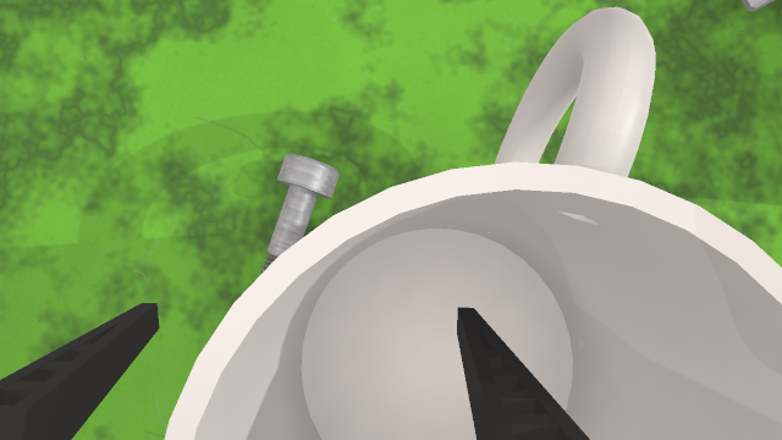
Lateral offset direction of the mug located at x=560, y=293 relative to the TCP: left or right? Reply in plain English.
Aligning the TCP with the mug located at x=560, y=293 requires a shift to the right.
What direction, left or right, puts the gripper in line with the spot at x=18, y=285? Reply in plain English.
To center on the spot at x=18, y=285, the arm must translate left.
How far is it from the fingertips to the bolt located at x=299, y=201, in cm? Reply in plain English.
The distance separating the bolt located at x=299, y=201 from the fingertips is 4.0 centimeters.
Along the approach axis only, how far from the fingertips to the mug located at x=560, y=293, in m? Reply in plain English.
Counting only the direction the gripper points, the mug located at x=560, y=293 is ahead of the jaw tips by 0.030 meters.
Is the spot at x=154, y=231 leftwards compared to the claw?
Yes.
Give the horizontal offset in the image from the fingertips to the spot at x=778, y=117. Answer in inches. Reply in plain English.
For the fingers to line up with the spot at x=778, y=117, the hand should shift 5.1 inches to the right.
